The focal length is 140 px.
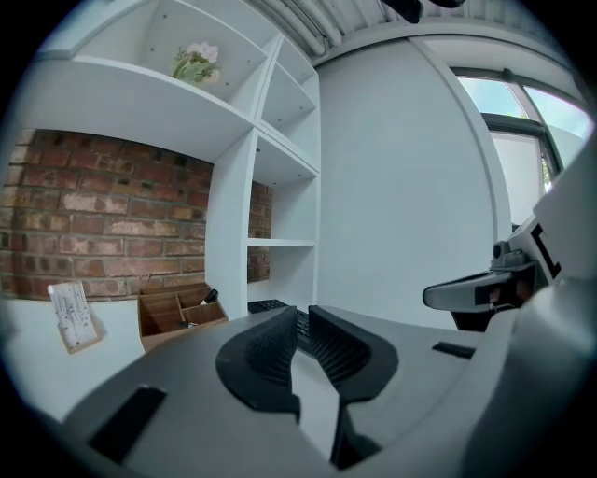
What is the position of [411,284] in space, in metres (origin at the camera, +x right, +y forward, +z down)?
(0.528, 0.541, 0.217)

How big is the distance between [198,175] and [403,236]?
900 millimetres

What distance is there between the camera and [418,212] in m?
0.54

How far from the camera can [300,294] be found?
1.622ft

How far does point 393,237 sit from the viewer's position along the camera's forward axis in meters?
0.61

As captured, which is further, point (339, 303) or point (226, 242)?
point (339, 303)

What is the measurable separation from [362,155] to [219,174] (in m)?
0.75

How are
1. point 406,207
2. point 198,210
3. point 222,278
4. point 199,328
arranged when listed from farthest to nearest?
point 406,207 → point 198,210 → point 222,278 → point 199,328

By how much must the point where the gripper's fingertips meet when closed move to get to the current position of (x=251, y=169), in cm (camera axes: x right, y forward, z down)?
(-10.6, 15.4, -19.4)

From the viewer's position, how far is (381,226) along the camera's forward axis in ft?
2.12

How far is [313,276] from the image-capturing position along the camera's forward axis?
46.6 centimetres

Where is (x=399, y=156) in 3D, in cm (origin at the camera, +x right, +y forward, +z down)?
(52.0, 57.9, -42.5)

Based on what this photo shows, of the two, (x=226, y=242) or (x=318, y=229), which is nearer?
(x=226, y=242)

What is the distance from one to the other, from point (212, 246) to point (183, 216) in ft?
0.63

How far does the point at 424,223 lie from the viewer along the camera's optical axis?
51.9cm

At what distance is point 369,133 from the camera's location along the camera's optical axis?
67.0 centimetres

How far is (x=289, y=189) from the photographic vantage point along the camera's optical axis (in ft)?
1.80

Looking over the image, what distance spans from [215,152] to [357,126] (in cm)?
84.7

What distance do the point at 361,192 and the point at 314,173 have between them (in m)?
0.38

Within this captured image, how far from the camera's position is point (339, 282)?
0.77 metres

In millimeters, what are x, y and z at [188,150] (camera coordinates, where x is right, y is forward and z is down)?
(-327, 315, -260)

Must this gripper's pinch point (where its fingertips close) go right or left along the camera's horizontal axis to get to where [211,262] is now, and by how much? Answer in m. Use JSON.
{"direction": "left", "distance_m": 0.248}

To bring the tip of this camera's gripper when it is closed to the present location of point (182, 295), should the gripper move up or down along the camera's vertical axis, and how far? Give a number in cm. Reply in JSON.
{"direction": "down", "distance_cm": 9.4}

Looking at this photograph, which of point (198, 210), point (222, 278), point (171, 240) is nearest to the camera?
point (222, 278)

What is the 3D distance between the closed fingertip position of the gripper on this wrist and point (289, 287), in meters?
0.44

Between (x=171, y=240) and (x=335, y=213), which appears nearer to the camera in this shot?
(x=171, y=240)

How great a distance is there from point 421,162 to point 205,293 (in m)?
1.02
